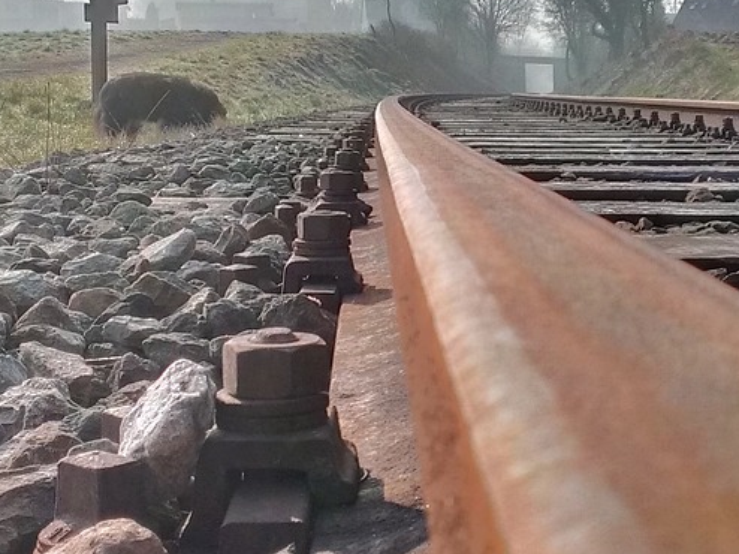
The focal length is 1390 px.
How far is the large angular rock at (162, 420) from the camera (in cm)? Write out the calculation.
Edge pixels: (211, 366), (163, 496)
Real size: about 17.1 cm
Size in the image = sqrt((211 - 163)^2 + (496 - 366)^2) = 139 px
Distance from the camera = focal length * real size / size in the image = 1390 * 17.1 / 139 = 171.0 cm
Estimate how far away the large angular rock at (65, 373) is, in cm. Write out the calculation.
Edge pixels: (21, 344), (105, 396)
Real size: about 18.7 cm
Size in the image = sqrt((105 - 21)^2 + (396 - 344)^2) = 99 px
Distance from the camera = focal length * real size / size in the image = 1390 * 18.7 / 99 = 262.6 cm
